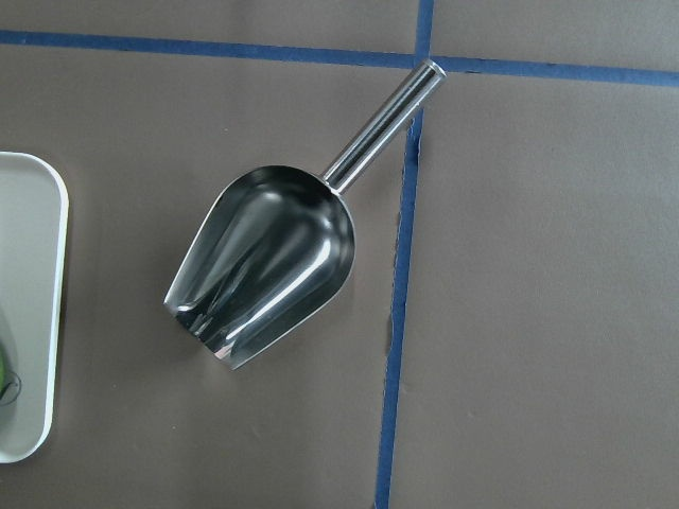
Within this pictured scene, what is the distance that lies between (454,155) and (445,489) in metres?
0.25

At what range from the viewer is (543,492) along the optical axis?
0.36 metres

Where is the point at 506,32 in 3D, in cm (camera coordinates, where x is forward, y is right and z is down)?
(35.1, 12.0, -15.8)

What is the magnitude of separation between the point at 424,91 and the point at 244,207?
0.14 metres

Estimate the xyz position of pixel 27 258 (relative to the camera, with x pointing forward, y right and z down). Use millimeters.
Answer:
(365, -234, 4)

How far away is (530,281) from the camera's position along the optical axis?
1.162 feet

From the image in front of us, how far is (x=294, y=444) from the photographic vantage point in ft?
1.20

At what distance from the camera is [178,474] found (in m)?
0.37

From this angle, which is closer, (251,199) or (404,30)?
(251,199)

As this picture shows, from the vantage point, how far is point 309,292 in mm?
332

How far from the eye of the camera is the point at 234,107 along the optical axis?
36.1 cm

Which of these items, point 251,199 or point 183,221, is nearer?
point 251,199

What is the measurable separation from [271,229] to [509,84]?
0.655 feet

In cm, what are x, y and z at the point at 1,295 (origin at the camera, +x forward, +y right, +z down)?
(36.7, -25.5, 3.2)

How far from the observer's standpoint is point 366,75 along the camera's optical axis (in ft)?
1.17

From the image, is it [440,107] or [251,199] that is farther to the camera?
[440,107]

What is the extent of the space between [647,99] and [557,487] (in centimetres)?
28.8

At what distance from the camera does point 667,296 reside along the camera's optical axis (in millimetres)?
350

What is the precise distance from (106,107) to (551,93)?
326mm

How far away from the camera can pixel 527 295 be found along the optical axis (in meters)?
0.35

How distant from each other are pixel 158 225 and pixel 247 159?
83 millimetres
